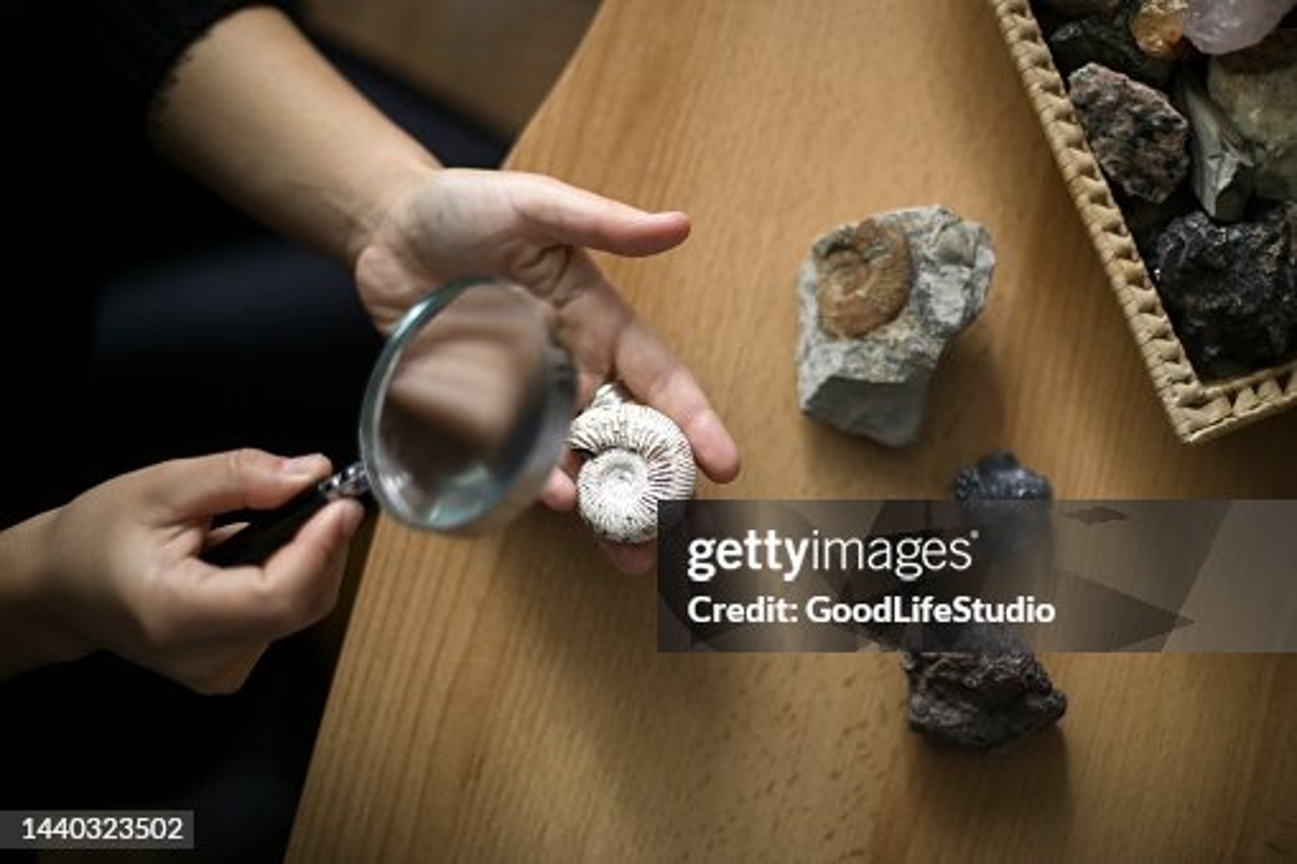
Measure the width of the grey rock at [900, 342] from the image. Roughly is fine. Reply in plain English. I'd put it at 6 centimetres.
Is the spiral fossil shell at [628, 467] more than 7 centimetres wide, edge to edge? Yes or no? no
Tell me how wide the metal rim of magnifying glass at [518, 472] is. Roughly is fine. Reply in plain English. It's about 7 centimetres across.
In the real world, how wide is the magnifying glass at [447, 421]? Roughly is fine. Reply in plain English. About 7 centimetres, judging by the image.
